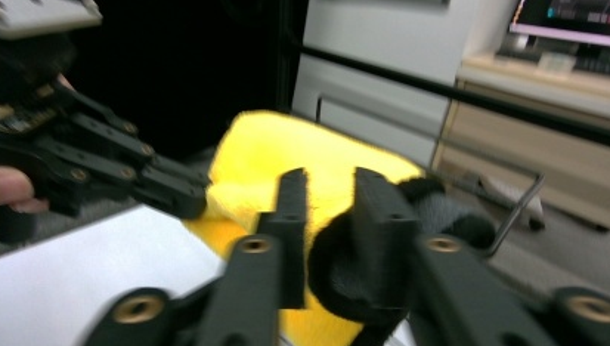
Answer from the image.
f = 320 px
(1) I want to know how far the spot at pixel (420, 33) is from the spot at pixel (359, 48). Measure in m. Format: JSON
Solution: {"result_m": 0.30}
(2) I want to know how far the spot at pixel (430, 71) is from the spot at pixel (293, 45). Measure in m. Format: JSON
Solution: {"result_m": 0.59}
(3) I want to know how far the spot at pixel (368, 86) is from the spot at pixel (296, 24). Measure in m. Format: JSON
Solution: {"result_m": 0.44}
